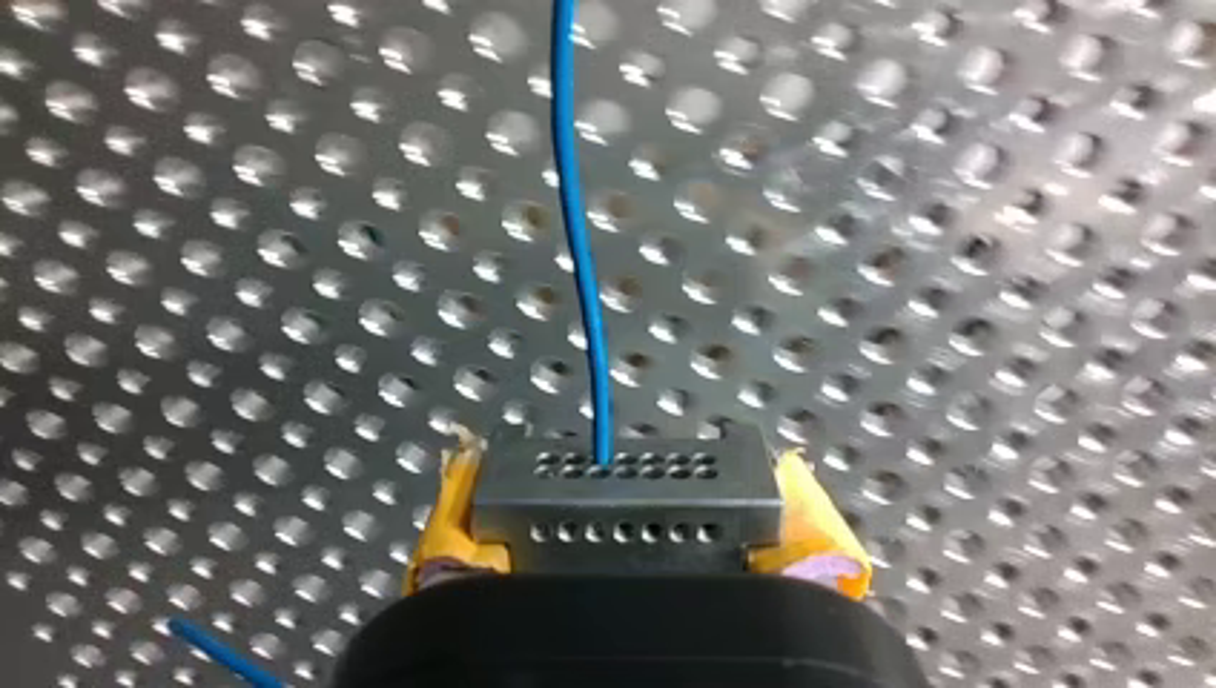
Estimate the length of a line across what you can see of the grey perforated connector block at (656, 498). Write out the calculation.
Actual size ≈ 4.1 cm
Edge pixels: (474, 498), (778, 498)
Size in the image = 778 - 474 = 304 px
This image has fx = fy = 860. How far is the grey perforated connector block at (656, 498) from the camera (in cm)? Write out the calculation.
Depth = focal length × actual size / size in the image = 860 × 4.1 / 304 = 11.6 cm
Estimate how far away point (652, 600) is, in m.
0.081
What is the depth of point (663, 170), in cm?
19.3
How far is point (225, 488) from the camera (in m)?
0.239
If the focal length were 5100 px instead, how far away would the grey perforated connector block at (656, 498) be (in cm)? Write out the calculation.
Depth = focal length × actual size / size in the image = 5100 × 4.1 / 304 = 68.8 cm
